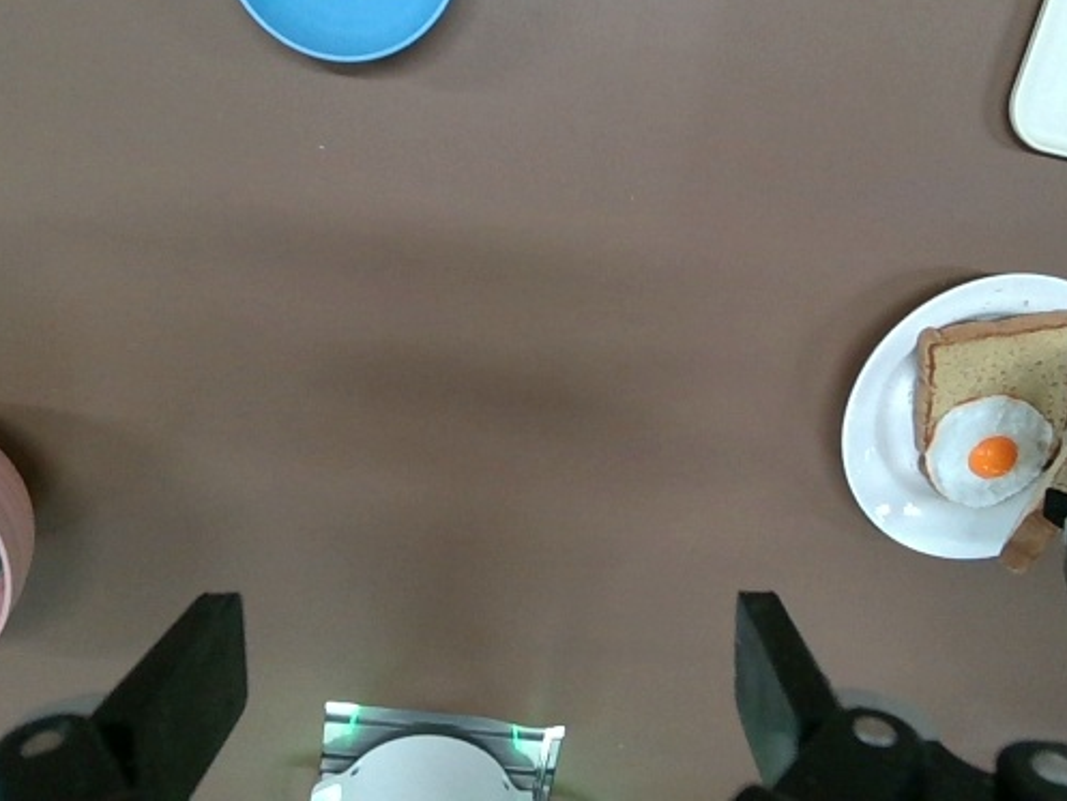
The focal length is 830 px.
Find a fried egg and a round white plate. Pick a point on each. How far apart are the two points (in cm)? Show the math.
Fried egg: pixel (995, 445), depth ≈ 59.3 cm
Round white plate: pixel (894, 494), depth ≈ 62.3 cm
Difference across the image ≈ 7.4 cm
Depth difference = 62.3 − 59.3 = 3.0 cm
Distance = √(difference across the image² + depth difference²) = √(7.4² + 3.0²) = 8.0 cm
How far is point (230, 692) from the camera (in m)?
0.144
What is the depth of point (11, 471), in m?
0.549
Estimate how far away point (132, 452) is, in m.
0.594
